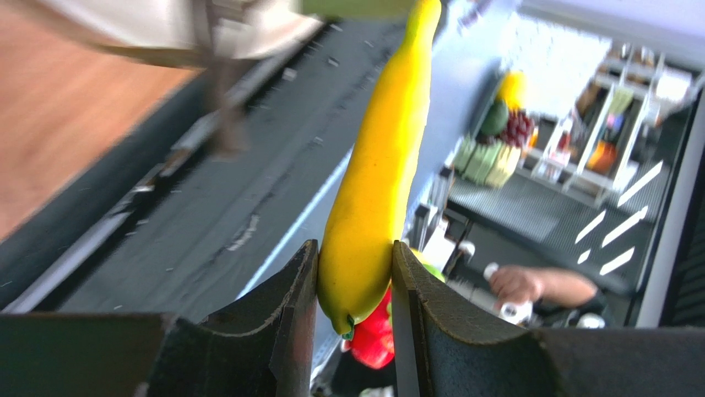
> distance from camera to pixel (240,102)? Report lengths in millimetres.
About 189 mm from the camera.
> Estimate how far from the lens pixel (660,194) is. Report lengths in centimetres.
Somewhere near 374.1 cm.
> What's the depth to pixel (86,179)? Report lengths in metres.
0.142 m.
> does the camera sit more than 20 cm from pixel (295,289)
No.
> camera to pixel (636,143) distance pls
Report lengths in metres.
About 3.923 m from the camera.
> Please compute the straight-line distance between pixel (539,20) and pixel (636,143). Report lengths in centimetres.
Roughly 425.4 cm in a straight line.
